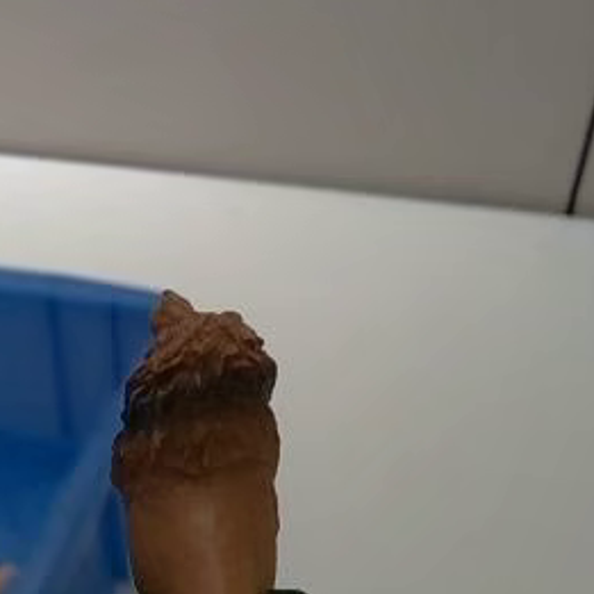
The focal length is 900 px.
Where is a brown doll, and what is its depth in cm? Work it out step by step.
Pixel: (196, 449)
Edges: (131, 548), (274, 551)
Span in pixels = sqrt((274 - 131)^2 + (551 - 548)^2) = 143 px
Physical span: about 2.6 cm
Depth = focal length * physical span / span in pixels = 900 * 2.6 / 143 = 16.4 cm
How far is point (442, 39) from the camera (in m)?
0.483
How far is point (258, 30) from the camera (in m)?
0.508
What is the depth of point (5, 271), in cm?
32.6
